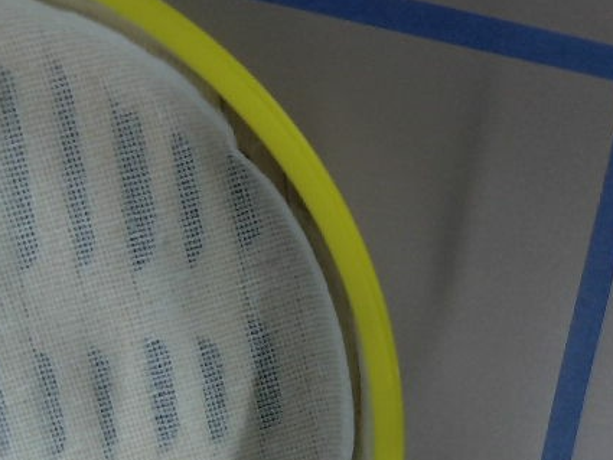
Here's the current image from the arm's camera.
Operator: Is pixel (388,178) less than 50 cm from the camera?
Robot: Yes
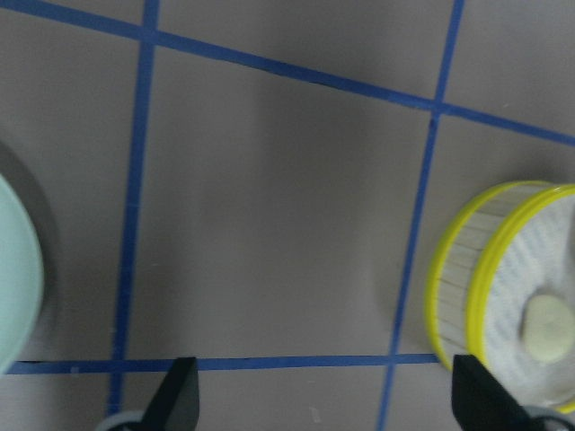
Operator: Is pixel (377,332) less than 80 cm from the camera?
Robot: Yes
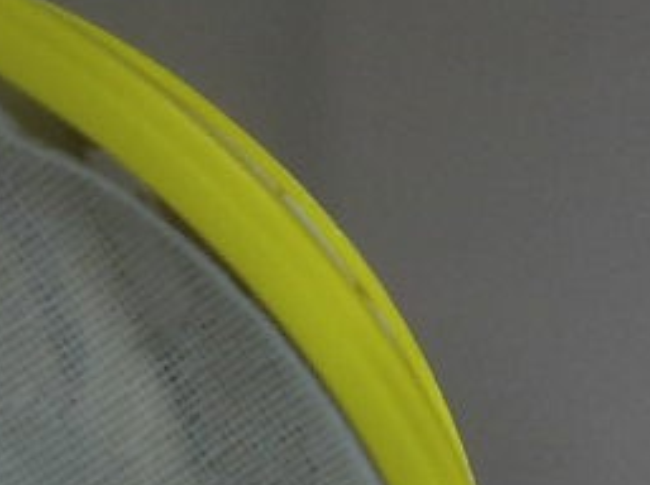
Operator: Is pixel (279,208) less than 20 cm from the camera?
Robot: Yes
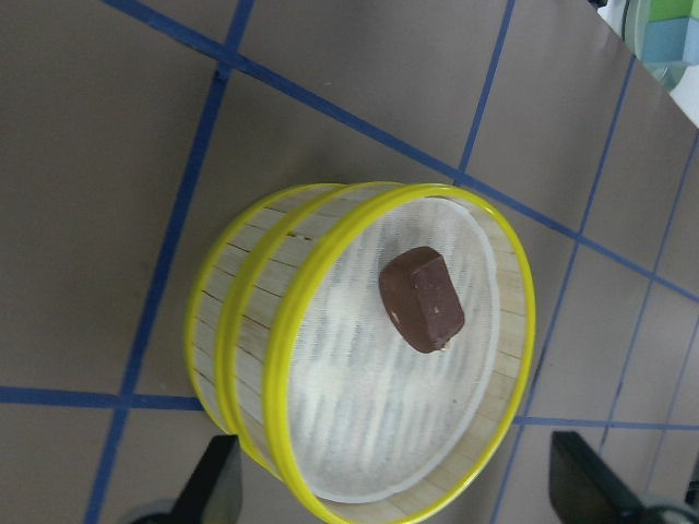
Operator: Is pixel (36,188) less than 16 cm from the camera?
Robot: No
